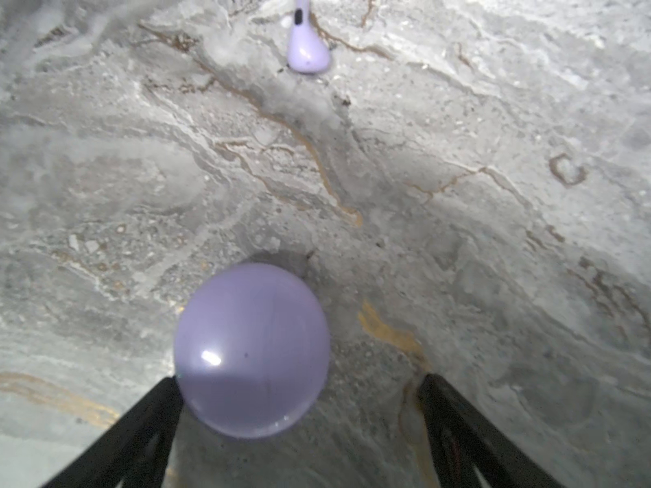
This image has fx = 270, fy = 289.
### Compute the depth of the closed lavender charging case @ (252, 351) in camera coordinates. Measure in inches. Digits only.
3.0

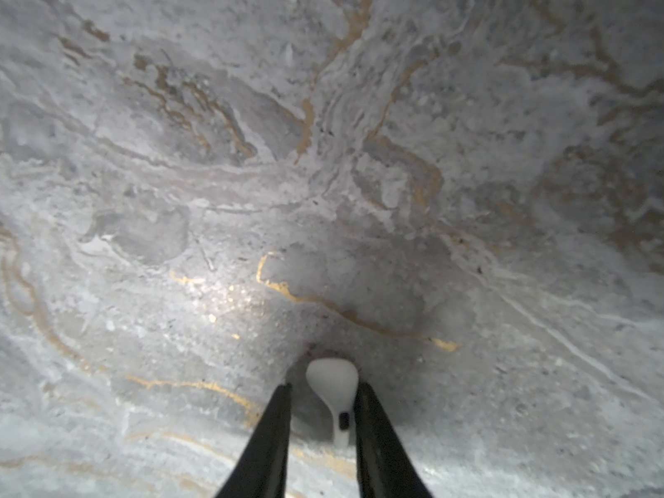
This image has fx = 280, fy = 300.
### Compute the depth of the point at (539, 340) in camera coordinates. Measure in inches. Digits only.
3.6

